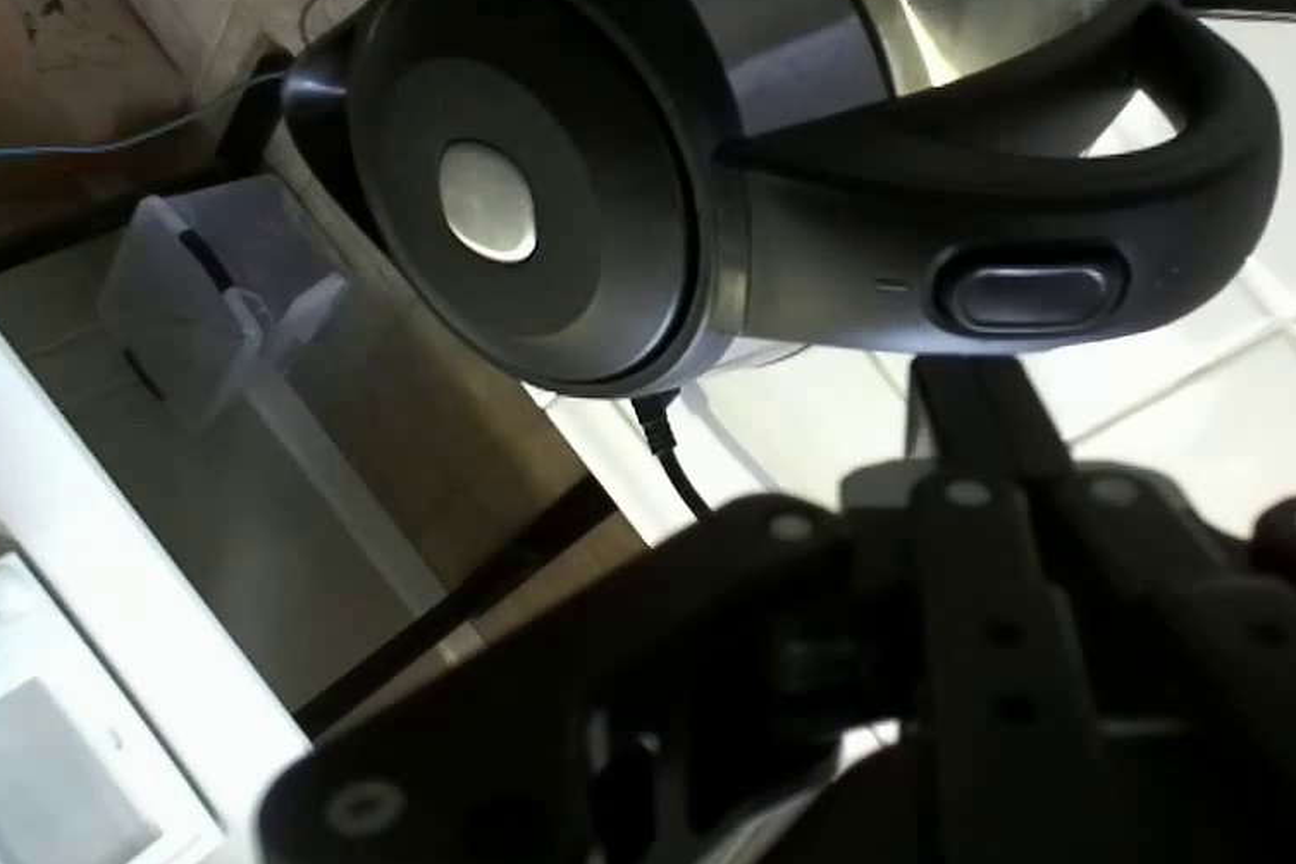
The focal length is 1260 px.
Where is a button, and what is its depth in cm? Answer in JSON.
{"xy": [1004, 293], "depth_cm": 23.8}
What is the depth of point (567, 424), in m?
0.689
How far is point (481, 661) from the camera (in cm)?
10.0
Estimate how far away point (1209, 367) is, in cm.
46.1
